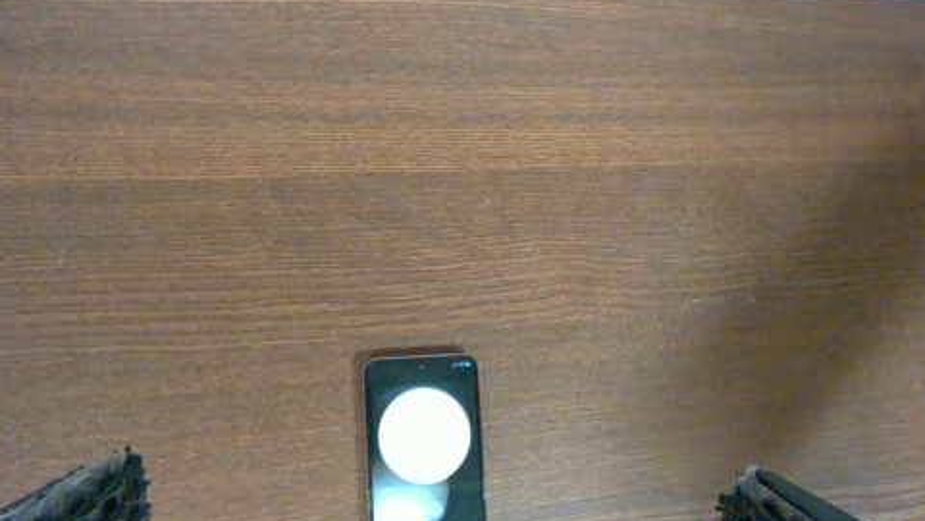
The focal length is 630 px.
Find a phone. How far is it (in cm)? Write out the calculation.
Position in the image: (422, 404)
Endpoints: (370, 492), (482, 487)
Apparent span = sqrt((482 - 370)**2 + (492 - 487)**2) = 112 px
True span ~ 6.8 cm
Distance = focal length * true span / apparent span = 630 * 6.8 / 112 = 38.2 cm
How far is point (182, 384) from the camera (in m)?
0.361
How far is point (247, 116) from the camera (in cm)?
39.6
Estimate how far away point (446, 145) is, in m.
0.421
